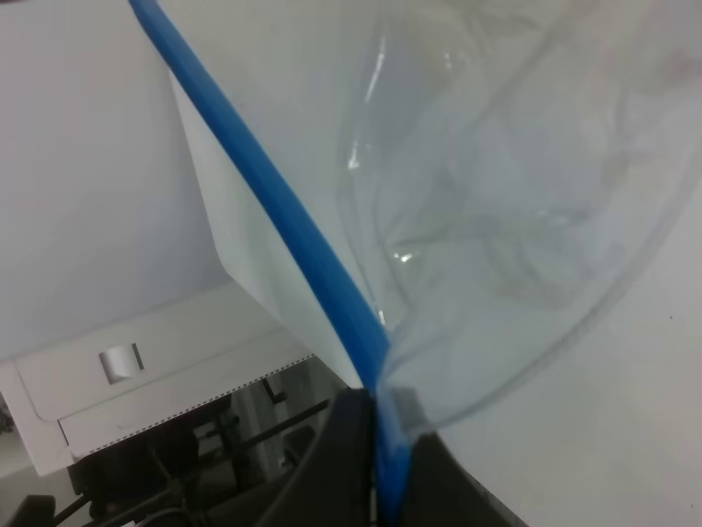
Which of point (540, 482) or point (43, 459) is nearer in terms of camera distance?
point (540, 482)

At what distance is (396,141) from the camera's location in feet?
1.140

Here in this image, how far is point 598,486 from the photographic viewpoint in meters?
0.281

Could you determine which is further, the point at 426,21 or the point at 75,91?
the point at 75,91

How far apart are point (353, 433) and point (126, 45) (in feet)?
2.459

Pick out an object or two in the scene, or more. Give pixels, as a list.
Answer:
- strip (275,202)

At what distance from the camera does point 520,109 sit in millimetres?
251

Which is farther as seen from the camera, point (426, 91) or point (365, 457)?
point (426, 91)

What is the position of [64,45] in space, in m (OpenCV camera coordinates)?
(-0.306, -0.239, 0.719)

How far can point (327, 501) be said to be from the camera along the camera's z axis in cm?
8.2

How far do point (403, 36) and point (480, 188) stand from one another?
8.1cm

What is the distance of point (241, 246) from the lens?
73.7cm

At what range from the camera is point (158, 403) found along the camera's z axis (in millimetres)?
1268

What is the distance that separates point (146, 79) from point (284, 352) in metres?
0.705

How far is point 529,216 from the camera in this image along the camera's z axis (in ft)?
0.871

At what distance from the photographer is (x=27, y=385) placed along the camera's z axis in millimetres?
1125

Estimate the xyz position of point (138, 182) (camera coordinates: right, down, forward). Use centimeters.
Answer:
(-26.6, -10.8, 84.2)
